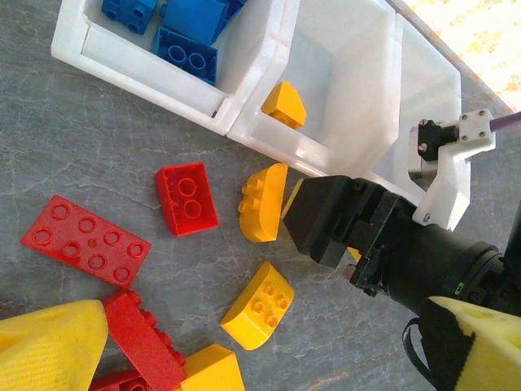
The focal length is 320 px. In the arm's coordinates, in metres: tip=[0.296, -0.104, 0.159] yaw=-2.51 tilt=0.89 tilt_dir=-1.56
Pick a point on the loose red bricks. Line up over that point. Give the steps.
Loose red bricks: pixel (188, 198)
Going straight down, the gripper lands at: (134, 292)
Offset right in the image ≈ 0.027 m
Offset up in the image ≈ 0.064 m
Image right, in the arm's axes = (cos(yaw), sin(yaw)) = (cos(-2.51), sin(-2.51)) = (-0.807, -0.590)
Image up, in the arm's axes = (-sin(yaw), cos(yaw)) = (0.590, -0.807)
Move = offset right × image right + offset up × image up = 0.027 × (-0.807, -0.590) + 0.064 × (0.590, -0.807) = (0.016, -0.068) m
Goal = tip + move = (0.296, -0.104) + (0.016, -0.068) = (0.312, -0.172) m
Length of the move = √(0.016² + (-0.068)²) = 0.070 m
Lined up already (within 0.02 m)? 0.070 ≥ 0.02, so no
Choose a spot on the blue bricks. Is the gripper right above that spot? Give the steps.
Blue bricks: pixel (188, 53)
Going straight down, the gripper lands at: (134, 292)
Offset right in the image ≈ 0.022 m
Offset up in the image ≈ 0.179 m
Image right, in the arm's axes = (cos(yaw), sin(yaw)) = (cos(-2.51), sin(-2.51)) = (-0.807, -0.590)
Image up, in the arm's axes = (-sin(yaw), cos(yaw)) = (0.590, -0.807)
Move = offset right × image right + offset up × image up = 0.022 × (-0.807, -0.590) + 0.179 × (0.590, -0.807) = (0.088, -0.157) m
Goal = tip + move = (0.296, -0.104) + (0.088, -0.157) = (0.384, -0.261) m
Length of the move = √(0.088² + (-0.157)²) = 0.180 m
Lined up (within 0.02 m)? 0.180 ≥ 0.02, so no
